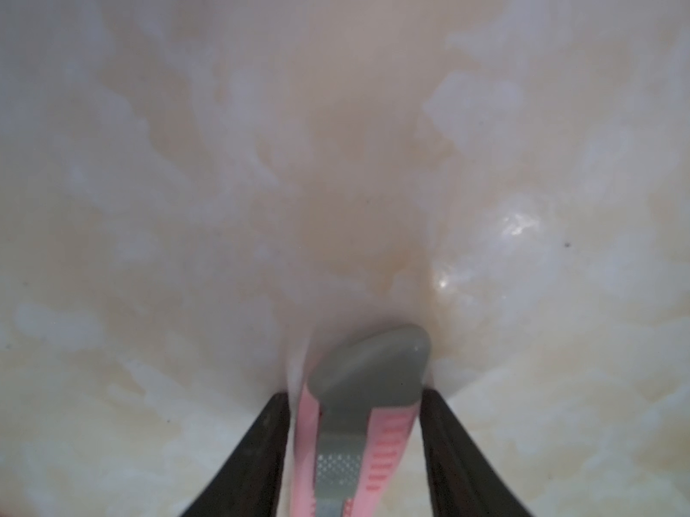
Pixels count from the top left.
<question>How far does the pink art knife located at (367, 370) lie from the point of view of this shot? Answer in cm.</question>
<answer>About 8.2 cm from the camera.</answer>
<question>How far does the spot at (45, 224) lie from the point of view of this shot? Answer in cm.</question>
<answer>About 7.8 cm from the camera.</answer>
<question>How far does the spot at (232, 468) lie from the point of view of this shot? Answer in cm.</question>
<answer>About 6.7 cm from the camera.</answer>
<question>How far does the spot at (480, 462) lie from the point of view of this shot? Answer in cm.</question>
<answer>About 6.6 cm from the camera.</answer>
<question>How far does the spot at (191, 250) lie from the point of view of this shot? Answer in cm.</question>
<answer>About 8.0 cm from the camera.</answer>
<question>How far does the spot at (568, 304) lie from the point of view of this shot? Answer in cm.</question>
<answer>About 8.2 cm from the camera.</answer>
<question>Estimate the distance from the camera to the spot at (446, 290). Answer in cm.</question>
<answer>Estimated at 8.2 cm.</answer>
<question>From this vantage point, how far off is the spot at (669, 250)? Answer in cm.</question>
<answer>The spot at (669, 250) sits about 7.5 cm away.</answer>
